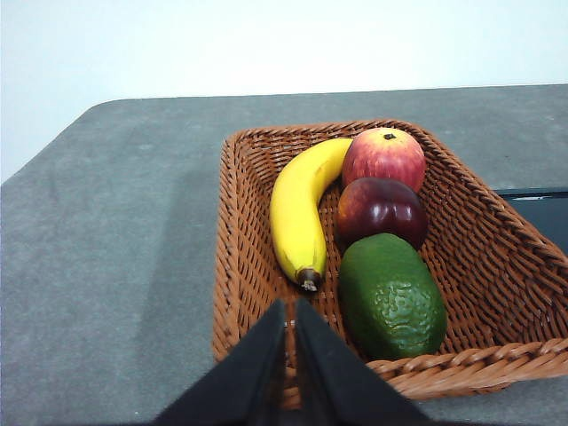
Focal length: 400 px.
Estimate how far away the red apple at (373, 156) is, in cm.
33.4
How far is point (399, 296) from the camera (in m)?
0.208
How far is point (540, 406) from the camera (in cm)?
21.5
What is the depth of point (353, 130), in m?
0.406
